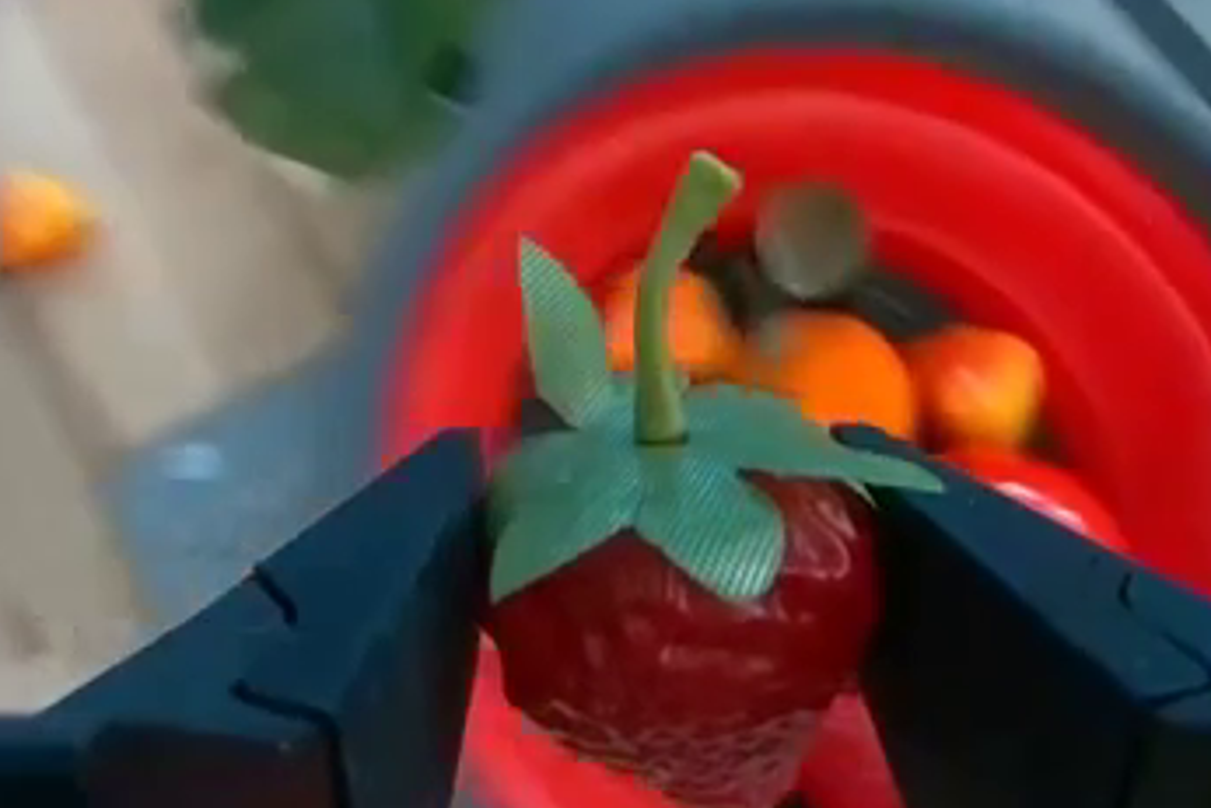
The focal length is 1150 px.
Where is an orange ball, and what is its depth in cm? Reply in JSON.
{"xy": [824, 358], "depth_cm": 24.7}
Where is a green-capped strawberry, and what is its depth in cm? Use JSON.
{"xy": [684, 533], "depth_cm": 9.0}
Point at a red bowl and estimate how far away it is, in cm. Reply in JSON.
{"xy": [1023, 218], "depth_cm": 25.7}
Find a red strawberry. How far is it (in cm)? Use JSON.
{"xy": [845, 785], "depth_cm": 21.7}
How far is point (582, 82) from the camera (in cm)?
21.9
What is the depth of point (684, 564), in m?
0.088
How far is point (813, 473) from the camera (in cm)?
9.2
